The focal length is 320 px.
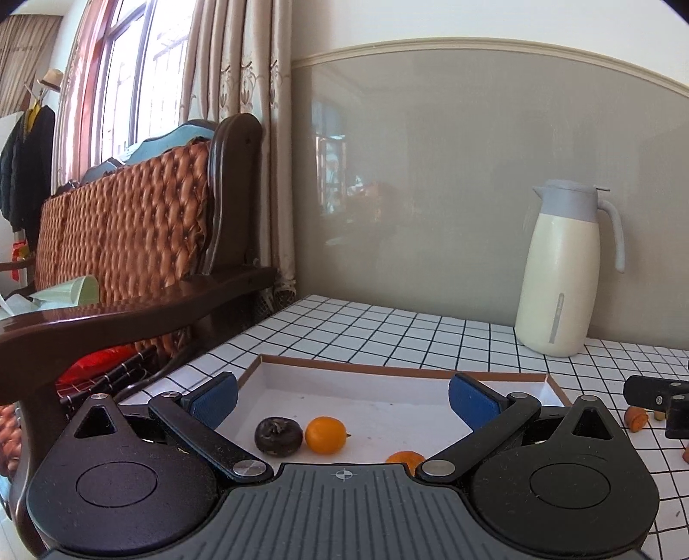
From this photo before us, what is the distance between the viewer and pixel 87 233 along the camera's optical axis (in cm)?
81.8

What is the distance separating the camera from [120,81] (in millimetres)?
1219

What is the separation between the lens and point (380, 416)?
0.317 m

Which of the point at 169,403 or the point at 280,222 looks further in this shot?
the point at 280,222

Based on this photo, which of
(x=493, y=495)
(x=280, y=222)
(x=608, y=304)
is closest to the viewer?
(x=493, y=495)

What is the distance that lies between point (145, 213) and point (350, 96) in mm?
539

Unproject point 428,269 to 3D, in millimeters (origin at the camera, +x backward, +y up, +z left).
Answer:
(-622, 56, -165)

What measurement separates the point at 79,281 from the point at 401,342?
867 mm

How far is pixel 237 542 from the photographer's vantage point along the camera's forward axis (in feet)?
0.129

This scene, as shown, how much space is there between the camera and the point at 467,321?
571mm

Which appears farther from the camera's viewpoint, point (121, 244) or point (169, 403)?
point (121, 244)

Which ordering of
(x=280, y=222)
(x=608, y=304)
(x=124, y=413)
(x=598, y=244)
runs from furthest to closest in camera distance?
1. (x=280, y=222)
2. (x=608, y=304)
3. (x=598, y=244)
4. (x=124, y=413)

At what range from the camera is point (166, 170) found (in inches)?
24.25

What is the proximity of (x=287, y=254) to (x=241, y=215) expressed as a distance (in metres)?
0.137

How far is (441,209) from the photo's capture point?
0.581 m

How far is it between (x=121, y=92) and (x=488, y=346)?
6.820 ft

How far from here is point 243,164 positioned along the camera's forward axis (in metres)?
0.604

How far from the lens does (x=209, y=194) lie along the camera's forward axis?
22.69 inches

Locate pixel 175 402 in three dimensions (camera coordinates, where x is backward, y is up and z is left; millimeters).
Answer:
(-87, -33, 53)

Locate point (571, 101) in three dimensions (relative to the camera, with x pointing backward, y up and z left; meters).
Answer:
(-0.405, 0.368, -0.424)

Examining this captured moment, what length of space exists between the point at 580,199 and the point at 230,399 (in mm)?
492

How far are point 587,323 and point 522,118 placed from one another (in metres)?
0.380

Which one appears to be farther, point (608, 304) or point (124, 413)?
point (608, 304)
